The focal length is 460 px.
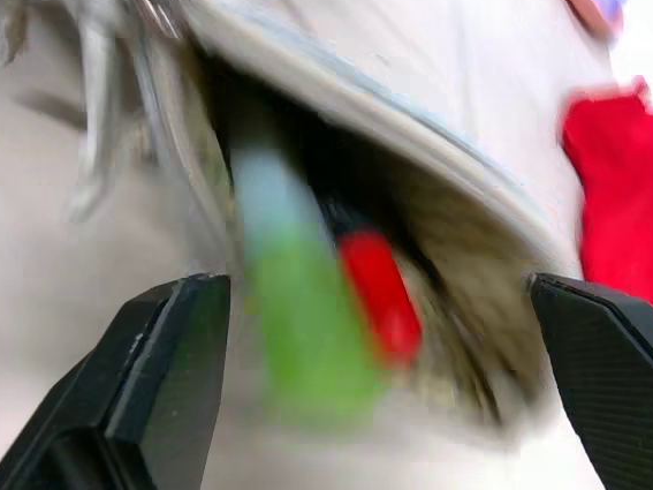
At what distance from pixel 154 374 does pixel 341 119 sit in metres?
0.055

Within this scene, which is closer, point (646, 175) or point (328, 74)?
point (328, 74)

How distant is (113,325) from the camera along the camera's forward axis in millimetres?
70

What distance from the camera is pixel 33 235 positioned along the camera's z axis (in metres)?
0.130

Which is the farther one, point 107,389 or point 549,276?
point 549,276

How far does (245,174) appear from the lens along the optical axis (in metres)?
0.104

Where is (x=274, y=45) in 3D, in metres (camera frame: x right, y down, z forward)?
(-0.009, -0.035, 0.078)

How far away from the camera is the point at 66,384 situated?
0.202 ft

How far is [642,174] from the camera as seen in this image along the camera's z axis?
40.6 cm

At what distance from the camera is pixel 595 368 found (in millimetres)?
78

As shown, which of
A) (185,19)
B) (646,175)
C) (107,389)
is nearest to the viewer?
(107,389)

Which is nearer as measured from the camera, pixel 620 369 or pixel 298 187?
pixel 620 369

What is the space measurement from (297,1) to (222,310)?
0.184 meters

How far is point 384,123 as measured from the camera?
87 millimetres

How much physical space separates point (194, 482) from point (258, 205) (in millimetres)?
56

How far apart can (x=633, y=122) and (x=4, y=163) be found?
490 mm

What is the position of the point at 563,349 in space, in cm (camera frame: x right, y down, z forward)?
(4.7, 2.1, 8.9)

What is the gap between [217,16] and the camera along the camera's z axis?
0.077 meters

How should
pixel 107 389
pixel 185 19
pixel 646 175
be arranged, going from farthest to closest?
pixel 646 175
pixel 185 19
pixel 107 389

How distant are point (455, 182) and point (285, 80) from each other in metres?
0.041

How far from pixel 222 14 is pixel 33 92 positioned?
0.301 ft

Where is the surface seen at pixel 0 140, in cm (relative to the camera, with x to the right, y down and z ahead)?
(-9.4, -3.0, 13.0)

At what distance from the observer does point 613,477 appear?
0.242 ft
